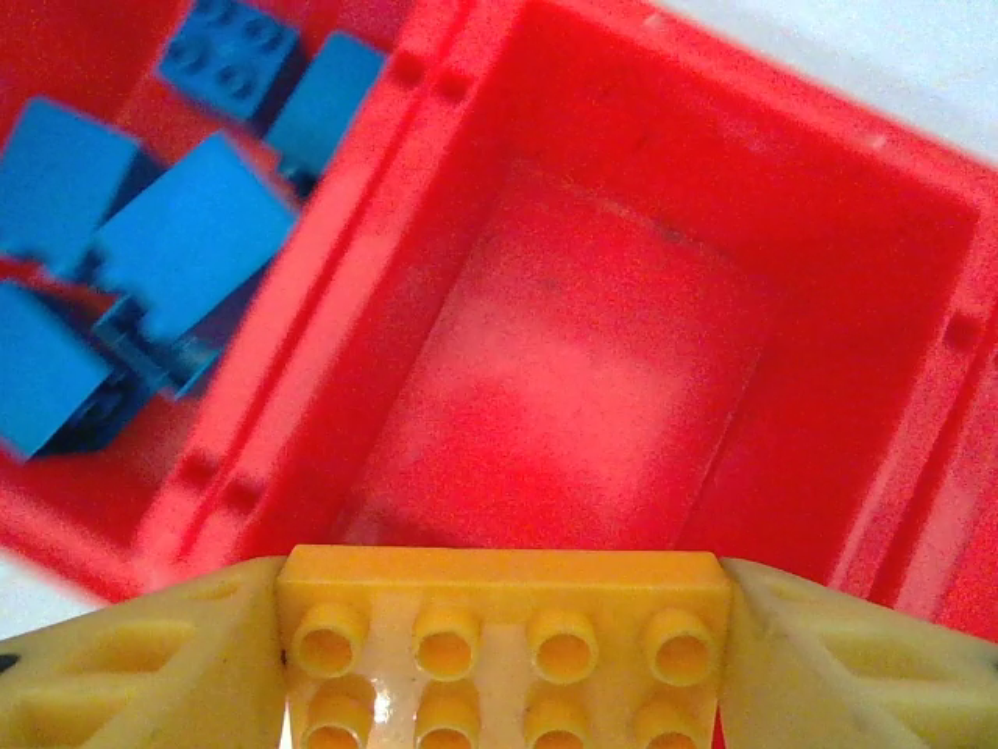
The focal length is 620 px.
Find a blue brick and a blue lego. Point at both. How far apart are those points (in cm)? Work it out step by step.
Blue brick: at (306, 133), depth: about 16.5 cm
Blue lego: at (70, 170), depth: about 16.2 cm
Difference in the image plane: about 6.4 cm
Depth difference = 16.5 - 16.2 = 0.3 cm
Total distance = sqrt(difference in the image plane^2 + depth difference^2) = sqrt(6.4^2 + 0.3^2) = 6.4 cm
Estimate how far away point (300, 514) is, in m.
0.142
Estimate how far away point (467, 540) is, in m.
0.188
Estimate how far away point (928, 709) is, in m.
0.058
